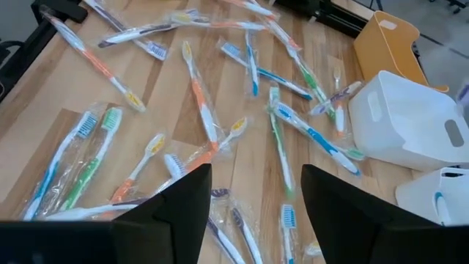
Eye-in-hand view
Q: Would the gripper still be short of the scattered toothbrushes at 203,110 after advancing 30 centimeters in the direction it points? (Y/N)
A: N
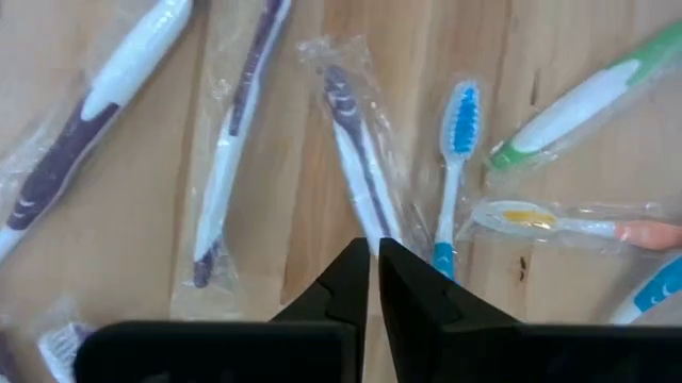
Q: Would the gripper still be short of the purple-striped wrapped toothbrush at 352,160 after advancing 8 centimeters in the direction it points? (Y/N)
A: N
